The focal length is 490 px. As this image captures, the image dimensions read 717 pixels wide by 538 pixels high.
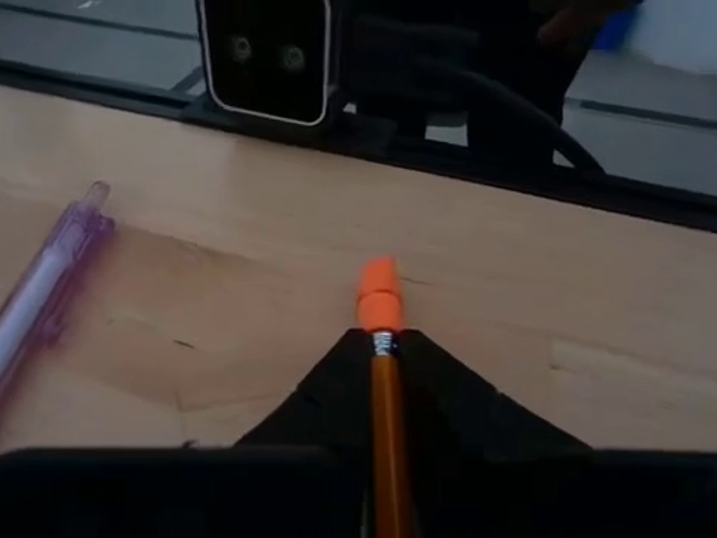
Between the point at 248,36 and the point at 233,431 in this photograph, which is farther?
the point at 248,36

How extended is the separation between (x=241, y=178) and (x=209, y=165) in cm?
1.2

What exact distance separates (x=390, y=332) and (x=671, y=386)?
0.187 ft

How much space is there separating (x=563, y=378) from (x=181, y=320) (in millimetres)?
79

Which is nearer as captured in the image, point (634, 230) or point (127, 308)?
point (127, 308)

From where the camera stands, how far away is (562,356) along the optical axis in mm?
101

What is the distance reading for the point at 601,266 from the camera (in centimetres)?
11.8

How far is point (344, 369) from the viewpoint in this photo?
83mm

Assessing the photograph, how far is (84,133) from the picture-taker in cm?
14.5

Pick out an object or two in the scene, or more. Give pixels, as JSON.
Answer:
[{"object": "orange pencil", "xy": [383, 404]}]

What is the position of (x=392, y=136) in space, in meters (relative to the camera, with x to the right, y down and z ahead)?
(0.010, -0.041, 0.153)

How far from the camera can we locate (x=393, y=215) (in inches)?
4.99

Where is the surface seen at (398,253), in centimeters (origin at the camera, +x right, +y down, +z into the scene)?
(1.0, -0.4, 11.8)

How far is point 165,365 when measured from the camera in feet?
0.309

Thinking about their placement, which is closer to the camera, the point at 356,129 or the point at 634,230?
the point at 634,230

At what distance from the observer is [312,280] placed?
0.363 feet

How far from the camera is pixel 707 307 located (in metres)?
0.112

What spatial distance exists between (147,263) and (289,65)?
0.276 feet
